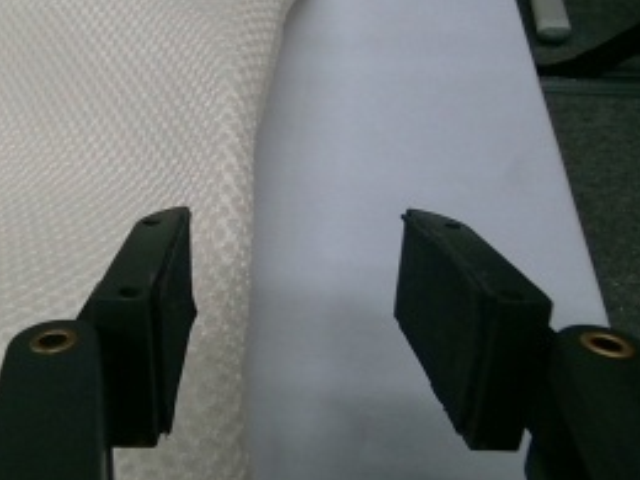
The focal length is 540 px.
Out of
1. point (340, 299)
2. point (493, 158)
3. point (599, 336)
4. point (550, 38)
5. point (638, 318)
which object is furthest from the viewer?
point (550, 38)

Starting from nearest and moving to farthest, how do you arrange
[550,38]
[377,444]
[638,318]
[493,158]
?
[377,444], [493,158], [638,318], [550,38]

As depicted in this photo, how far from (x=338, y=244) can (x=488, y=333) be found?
0.08m

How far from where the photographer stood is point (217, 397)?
0.371 ft

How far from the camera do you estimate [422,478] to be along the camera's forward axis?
0.12 metres

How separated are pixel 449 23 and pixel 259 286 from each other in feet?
0.46

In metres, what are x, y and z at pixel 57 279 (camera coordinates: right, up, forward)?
(-0.075, -0.011, 0.145)

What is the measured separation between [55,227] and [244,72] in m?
0.08

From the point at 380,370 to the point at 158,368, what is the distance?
0.07 metres

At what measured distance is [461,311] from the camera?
8.1 centimetres

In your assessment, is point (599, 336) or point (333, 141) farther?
point (333, 141)

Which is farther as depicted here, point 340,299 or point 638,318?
point 638,318

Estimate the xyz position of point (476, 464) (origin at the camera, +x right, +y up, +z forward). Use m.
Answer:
(0.033, -0.049, 0.122)

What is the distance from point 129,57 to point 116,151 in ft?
0.11

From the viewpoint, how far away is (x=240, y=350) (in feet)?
0.39

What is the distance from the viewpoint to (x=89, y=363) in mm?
62

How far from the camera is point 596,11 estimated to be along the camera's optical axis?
4.261 feet

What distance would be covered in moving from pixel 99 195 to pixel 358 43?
0.383ft

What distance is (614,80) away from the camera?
3.758 ft

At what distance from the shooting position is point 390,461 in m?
0.12

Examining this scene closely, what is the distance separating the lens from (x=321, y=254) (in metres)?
0.15

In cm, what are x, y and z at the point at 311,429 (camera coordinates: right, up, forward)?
(-0.2, -4.4, 12.6)

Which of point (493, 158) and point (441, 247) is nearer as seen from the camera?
point (441, 247)
